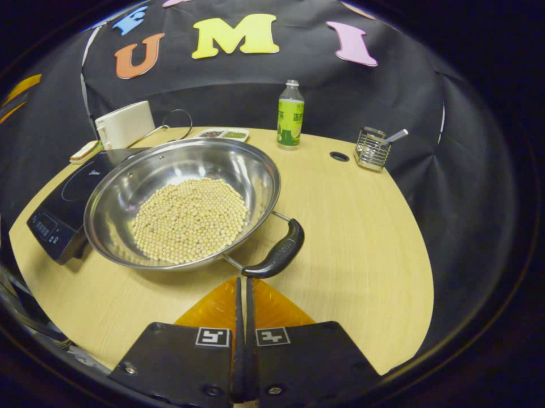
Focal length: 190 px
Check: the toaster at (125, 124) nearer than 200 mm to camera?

no

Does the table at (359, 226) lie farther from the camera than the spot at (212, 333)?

yes

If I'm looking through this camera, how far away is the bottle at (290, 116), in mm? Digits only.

398

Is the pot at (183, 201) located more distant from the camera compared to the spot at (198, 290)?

yes

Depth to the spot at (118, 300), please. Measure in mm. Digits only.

133

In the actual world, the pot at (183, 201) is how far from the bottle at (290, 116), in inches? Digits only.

13.1

